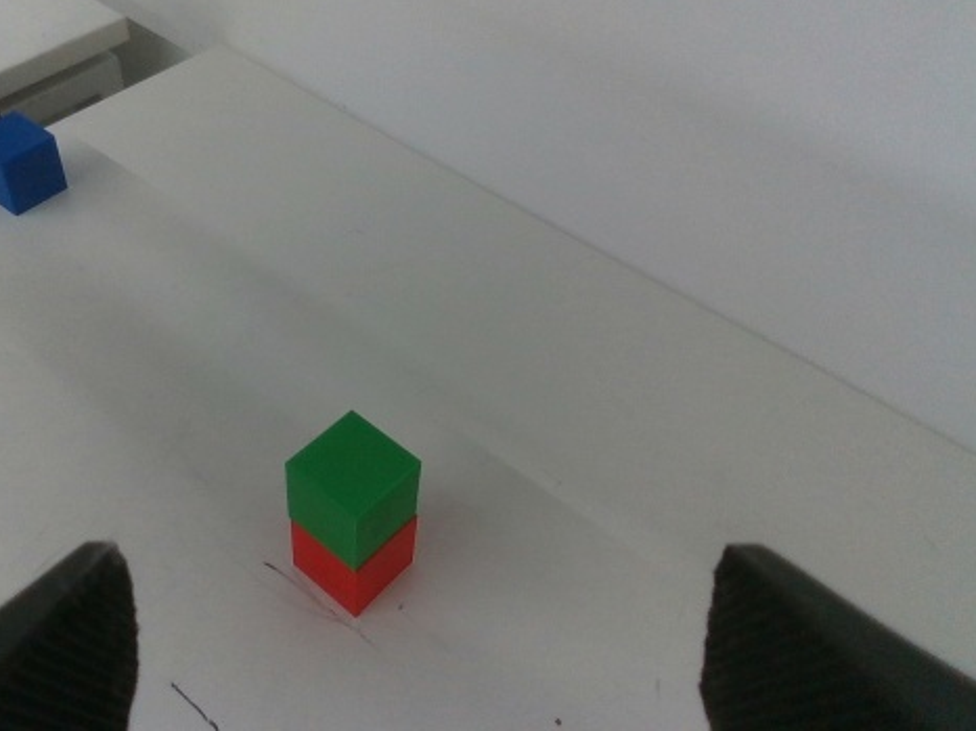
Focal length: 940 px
How far is the green cube at (350, 480) displaced sideways from the gripper fingers?

left 19 millimeters

How far is the red cube at (359, 568) displaced sideways from the gripper fingers?

left 15 millimeters

Tell me whether the jaws would still fall short of the red cube at (359, 568) once pushed 500 millimeters along their axis.
(A) No
(B) Yes

(A) No

How far past the fingertips, in the pointing direction, is the green cube at (350, 480)?
(A) 629 millimeters
(B) 2432 millimeters
(C) 1237 millimeters
(D) 320 millimeters

(D) 320 millimeters

